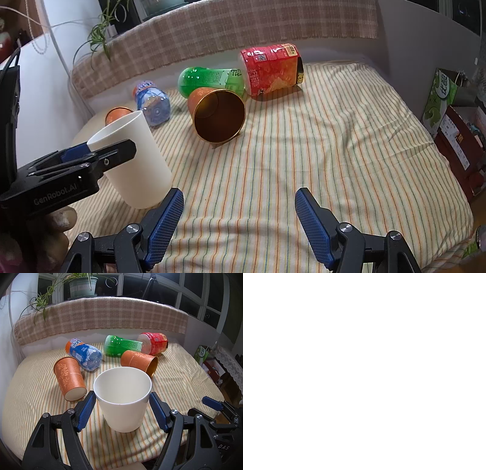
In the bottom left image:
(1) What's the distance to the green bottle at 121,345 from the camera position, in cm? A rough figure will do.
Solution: ~28 cm
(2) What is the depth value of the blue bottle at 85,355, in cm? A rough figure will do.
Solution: ~22 cm
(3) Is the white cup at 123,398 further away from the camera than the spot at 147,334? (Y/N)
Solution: N
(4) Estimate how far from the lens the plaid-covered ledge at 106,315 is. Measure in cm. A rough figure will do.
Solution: ~32 cm
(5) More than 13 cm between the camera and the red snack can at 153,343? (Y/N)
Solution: Y
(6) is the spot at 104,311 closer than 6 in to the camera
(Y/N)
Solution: N
